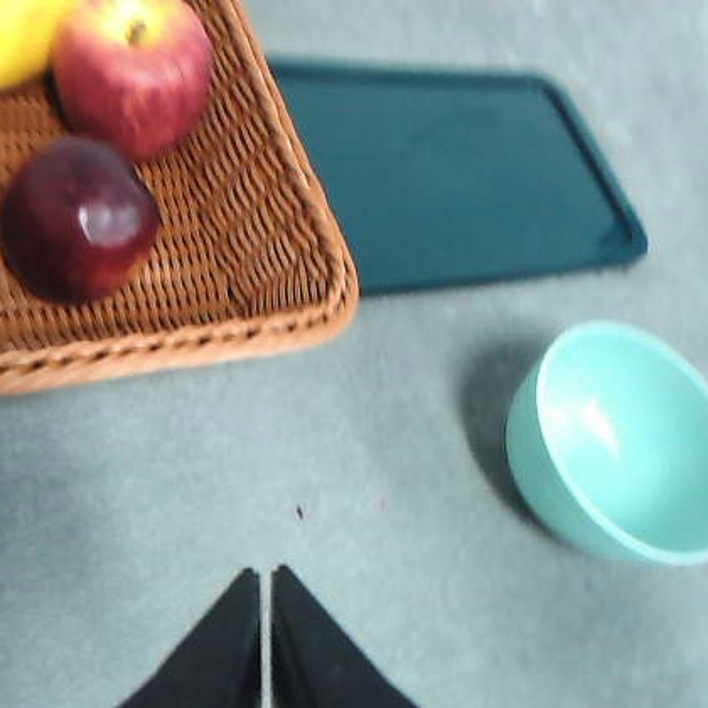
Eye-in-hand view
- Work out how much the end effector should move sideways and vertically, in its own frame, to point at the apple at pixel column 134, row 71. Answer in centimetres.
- left 5.7 cm, then up 8.9 cm
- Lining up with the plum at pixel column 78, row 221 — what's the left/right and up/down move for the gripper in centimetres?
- left 7.2 cm, then up 3.5 cm
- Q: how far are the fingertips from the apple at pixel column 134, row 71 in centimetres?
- around 26.6 cm
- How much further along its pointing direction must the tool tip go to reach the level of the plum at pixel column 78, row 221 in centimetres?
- around 18.9 cm
